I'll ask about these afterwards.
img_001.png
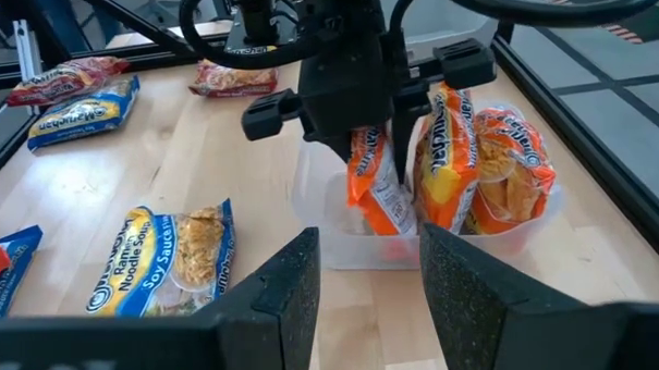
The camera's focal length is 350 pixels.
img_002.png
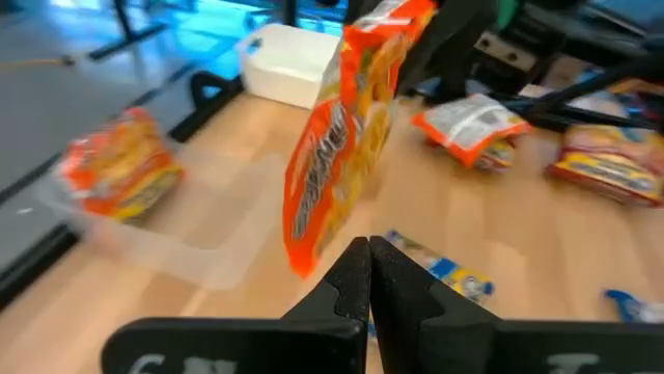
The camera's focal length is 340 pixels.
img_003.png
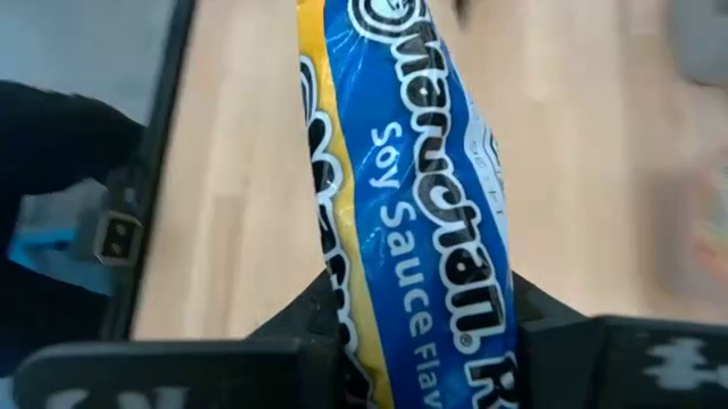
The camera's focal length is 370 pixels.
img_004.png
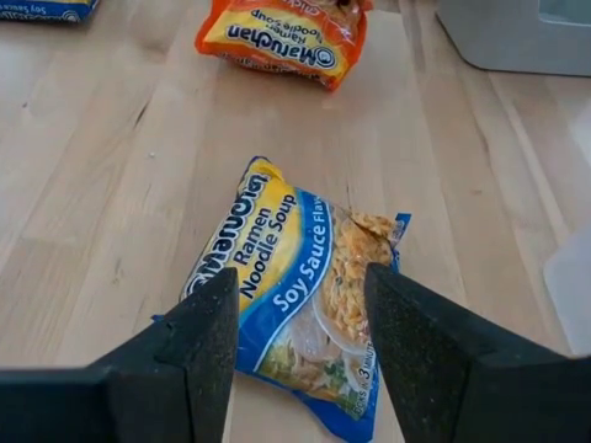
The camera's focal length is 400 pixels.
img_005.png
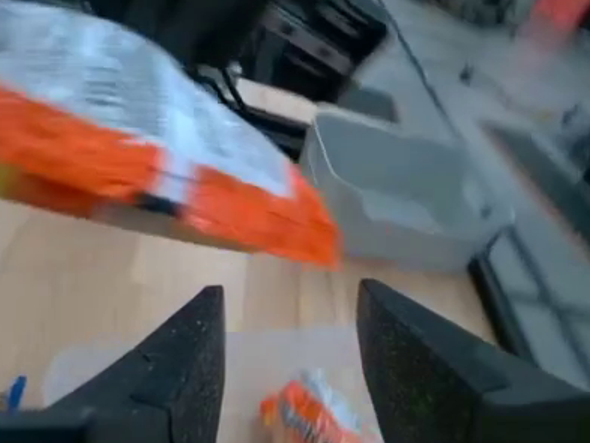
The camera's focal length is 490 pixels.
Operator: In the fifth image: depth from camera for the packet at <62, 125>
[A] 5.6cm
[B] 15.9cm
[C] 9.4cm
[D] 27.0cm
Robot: C
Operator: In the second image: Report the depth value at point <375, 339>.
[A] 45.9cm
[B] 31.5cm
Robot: B
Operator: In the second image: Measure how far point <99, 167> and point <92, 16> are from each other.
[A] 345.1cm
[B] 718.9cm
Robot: A
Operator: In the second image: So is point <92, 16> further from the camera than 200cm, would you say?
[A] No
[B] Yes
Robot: B
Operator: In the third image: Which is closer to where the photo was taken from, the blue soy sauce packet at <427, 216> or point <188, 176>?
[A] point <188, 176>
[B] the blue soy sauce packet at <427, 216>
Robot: B
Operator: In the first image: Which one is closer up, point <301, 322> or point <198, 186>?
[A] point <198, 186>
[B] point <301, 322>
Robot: B
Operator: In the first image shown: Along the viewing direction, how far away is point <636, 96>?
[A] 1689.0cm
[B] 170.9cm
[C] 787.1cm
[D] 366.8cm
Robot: B
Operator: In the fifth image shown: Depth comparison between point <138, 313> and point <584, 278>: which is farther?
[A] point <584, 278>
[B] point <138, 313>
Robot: A
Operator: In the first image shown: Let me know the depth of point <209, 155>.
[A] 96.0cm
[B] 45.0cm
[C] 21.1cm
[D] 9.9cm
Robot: B
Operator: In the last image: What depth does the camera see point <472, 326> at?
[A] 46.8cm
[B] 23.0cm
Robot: A
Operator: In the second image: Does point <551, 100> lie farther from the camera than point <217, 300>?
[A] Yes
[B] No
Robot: A
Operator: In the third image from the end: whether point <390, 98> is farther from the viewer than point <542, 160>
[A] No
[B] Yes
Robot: A
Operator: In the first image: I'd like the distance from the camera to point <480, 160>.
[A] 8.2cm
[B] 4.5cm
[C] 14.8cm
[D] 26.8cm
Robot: D
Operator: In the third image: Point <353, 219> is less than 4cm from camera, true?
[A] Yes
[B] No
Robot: B
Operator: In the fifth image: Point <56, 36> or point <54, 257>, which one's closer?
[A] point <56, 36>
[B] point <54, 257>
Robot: A
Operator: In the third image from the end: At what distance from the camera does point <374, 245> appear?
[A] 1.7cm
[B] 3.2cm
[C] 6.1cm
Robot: C
